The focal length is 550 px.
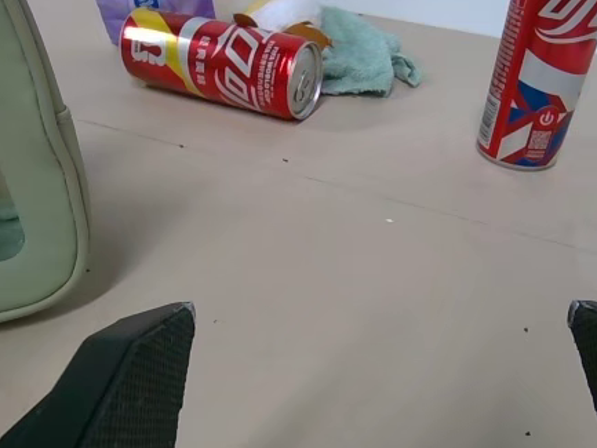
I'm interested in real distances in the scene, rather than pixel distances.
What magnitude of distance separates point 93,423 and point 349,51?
43.6 cm

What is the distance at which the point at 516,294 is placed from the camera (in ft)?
0.82

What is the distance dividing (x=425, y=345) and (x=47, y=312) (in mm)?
160

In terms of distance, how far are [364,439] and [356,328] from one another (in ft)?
0.17

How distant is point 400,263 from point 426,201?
6.2 cm

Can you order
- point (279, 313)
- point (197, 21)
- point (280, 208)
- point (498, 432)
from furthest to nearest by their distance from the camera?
point (197, 21) > point (280, 208) > point (279, 313) > point (498, 432)

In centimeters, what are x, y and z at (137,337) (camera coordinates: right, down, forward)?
(-2.3, 1.6, 7.8)

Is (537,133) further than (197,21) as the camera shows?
No

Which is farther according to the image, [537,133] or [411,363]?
[537,133]

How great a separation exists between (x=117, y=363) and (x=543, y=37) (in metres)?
0.30

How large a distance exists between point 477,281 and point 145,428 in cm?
21.1

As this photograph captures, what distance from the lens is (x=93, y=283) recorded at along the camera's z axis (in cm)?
24.9

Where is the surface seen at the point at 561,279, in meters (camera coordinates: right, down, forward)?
(0.130, 0.027, 0.260)

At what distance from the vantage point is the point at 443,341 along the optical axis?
0.733 ft

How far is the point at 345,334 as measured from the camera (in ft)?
0.74

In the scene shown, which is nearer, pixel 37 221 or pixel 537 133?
pixel 37 221

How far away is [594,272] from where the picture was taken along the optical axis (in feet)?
0.87

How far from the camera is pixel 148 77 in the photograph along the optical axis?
0.42 metres

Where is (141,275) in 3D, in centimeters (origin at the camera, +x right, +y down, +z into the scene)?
(-7.3, 2.4, 25.6)

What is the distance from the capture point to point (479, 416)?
0.627ft

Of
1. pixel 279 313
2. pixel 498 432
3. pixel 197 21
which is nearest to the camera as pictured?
pixel 498 432

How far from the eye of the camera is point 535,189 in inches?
12.82

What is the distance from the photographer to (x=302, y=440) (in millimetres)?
185
